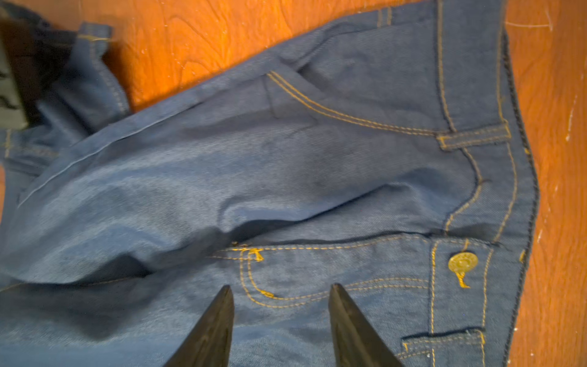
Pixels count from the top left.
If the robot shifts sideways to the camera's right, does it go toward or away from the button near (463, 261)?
toward

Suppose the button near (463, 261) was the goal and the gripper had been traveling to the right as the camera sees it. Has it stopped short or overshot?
stopped short

